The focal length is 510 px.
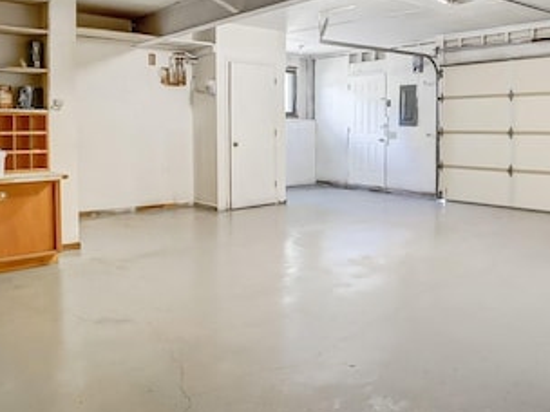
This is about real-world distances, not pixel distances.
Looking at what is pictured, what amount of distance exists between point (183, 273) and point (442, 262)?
2.29 metres

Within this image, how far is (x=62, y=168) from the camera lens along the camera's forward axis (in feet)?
17.9

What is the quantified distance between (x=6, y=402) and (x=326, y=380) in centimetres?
145

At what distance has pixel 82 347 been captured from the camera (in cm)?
328

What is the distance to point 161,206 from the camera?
27.0 feet

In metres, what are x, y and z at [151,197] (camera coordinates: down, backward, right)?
(-0.18, -8.09, -1.73)

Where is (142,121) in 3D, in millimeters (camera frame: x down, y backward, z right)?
(-1266, -7827, -1842)

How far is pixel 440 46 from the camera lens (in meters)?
8.08

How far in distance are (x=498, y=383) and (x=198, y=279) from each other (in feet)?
8.78

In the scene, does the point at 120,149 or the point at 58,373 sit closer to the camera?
the point at 58,373

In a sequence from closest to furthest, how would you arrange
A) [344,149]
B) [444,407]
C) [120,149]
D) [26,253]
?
1. [444,407]
2. [26,253]
3. [120,149]
4. [344,149]

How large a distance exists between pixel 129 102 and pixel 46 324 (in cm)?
460

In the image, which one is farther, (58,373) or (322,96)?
(322,96)

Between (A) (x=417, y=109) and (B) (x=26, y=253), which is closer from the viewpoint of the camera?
(B) (x=26, y=253)

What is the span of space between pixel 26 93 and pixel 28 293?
6.35 ft

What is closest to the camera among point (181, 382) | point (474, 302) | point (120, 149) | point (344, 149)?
point (181, 382)

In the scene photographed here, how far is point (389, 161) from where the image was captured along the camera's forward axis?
9537 mm

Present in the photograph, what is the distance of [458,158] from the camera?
319 inches

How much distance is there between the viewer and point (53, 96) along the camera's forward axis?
17.3 ft

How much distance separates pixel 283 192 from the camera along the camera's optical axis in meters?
8.48

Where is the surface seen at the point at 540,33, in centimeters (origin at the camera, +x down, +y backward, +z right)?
(-253, -668, 389)

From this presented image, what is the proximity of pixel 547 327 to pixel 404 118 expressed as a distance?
654 cm

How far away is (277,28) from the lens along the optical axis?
25.4 feet
